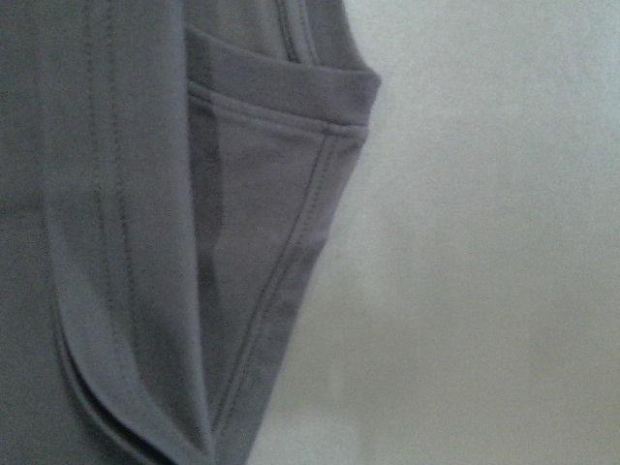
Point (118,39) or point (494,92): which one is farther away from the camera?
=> Point (494,92).
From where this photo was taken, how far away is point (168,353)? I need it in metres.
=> ~0.140 meters.
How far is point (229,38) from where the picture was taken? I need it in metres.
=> ~0.146 meters.
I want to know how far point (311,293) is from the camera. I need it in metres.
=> ~0.156 meters.
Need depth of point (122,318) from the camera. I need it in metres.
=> ~0.140 meters.
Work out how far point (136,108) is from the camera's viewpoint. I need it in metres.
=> ~0.138 meters.
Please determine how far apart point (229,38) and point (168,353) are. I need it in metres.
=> ~0.103 meters.
